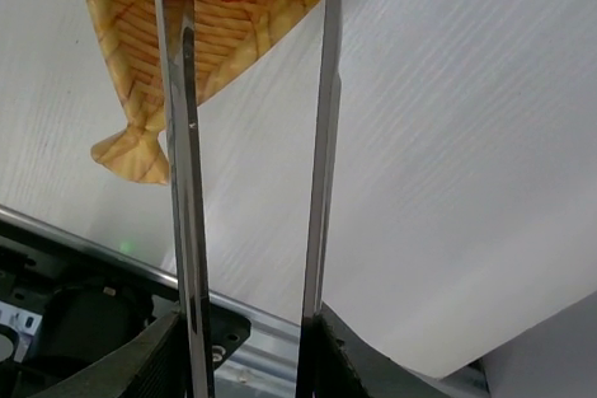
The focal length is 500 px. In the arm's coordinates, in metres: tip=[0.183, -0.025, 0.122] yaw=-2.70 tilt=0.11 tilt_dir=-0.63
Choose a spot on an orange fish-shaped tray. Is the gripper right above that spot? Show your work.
Orange fish-shaped tray: at (239, 31)
Going straight down, the gripper lands at: (263, 110)
Offset right in the picture ≈ -0.009 m
Offset up in the picture ≈ 0.047 m
Picture right, in the arm's axes = (cos(yaw), sin(yaw)) = (cos(-2.70), sin(-2.70)) = (-0.904, -0.427)
Picture up, in the arm's axes = (-sin(yaw), cos(yaw)) = (0.427, -0.904)
Move = offset right * picture right + offset up * picture up = -0.009 * (-0.904, -0.427) + 0.047 * (0.427, -0.904) = (0.028, -0.039) m
New position = tip + move = (0.183, -0.025) + (0.028, -0.039) = (0.211, -0.064) m
Length of the move = sqrt(0.028^2 + (-0.039)^2) = 0.048 m
Lined up (within 0.02 m)? 0.048 >= 0.02, so no
